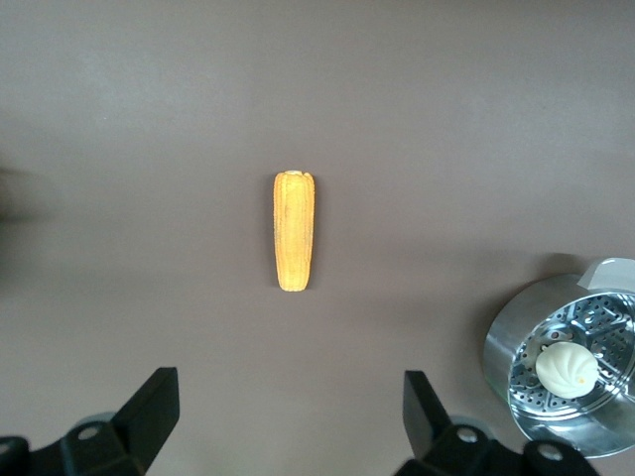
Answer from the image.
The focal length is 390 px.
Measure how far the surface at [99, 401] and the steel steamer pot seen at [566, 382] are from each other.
Around 26.3 inches

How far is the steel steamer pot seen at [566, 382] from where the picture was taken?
Around 20.5 inches

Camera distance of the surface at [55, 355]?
Around 21.6 inches

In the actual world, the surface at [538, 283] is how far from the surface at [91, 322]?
Around 24.8 inches

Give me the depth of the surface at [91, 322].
Around 21.2 inches

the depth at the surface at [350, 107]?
Around 19.0 inches

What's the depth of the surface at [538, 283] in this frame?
Around 21.0 inches

